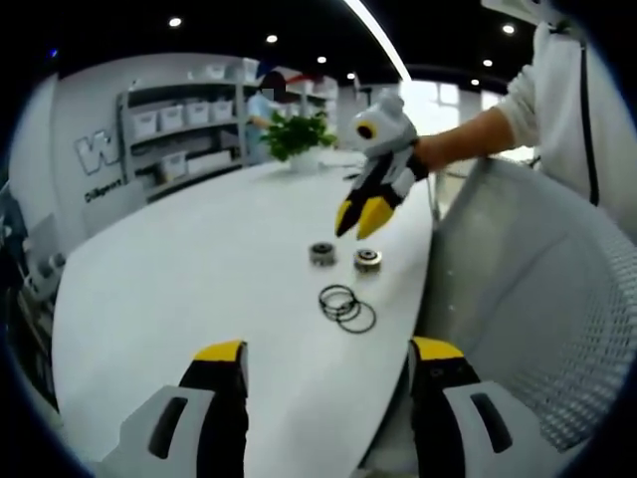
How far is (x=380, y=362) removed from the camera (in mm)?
174

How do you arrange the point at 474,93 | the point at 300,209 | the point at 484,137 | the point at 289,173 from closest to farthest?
the point at 484,137
the point at 300,209
the point at 289,173
the point at 474,93

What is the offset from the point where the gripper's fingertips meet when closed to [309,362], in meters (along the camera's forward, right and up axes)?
(0.063, -0.018, -0.053)

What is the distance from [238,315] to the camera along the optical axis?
231mm

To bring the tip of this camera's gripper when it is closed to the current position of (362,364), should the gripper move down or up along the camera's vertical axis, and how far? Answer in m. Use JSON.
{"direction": "down", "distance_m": 0.054}

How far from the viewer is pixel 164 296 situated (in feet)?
0.820

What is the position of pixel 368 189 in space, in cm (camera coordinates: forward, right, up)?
(26.5, 5.8, 7.2)

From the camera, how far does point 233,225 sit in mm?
469

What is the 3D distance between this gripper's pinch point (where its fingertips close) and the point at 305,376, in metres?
0.082

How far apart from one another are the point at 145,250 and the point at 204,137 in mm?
2758

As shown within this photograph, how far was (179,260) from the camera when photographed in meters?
0.340

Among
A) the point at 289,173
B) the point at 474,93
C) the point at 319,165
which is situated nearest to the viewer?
the point at 289,173

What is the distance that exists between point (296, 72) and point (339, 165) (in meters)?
3.911

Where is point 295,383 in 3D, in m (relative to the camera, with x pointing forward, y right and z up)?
(0.158, -0.026, -0.124)

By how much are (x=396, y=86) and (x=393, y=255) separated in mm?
5862

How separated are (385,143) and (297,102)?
407.3cm

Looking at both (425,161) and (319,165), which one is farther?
(319,165)

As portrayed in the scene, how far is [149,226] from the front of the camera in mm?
519

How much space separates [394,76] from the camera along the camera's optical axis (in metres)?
3.972

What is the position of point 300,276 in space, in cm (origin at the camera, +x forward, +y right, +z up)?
(29.6, -3.4, -4.4)

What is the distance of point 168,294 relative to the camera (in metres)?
0.256

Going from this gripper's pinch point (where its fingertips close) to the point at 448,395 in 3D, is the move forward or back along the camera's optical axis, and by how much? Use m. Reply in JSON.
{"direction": "back", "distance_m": 0.066}

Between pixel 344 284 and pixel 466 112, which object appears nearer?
pixel 344 284

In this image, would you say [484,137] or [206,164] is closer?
[484,137]

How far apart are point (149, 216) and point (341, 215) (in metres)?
0.796

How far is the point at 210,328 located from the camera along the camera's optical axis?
21.0cm

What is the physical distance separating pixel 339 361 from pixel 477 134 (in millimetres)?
377
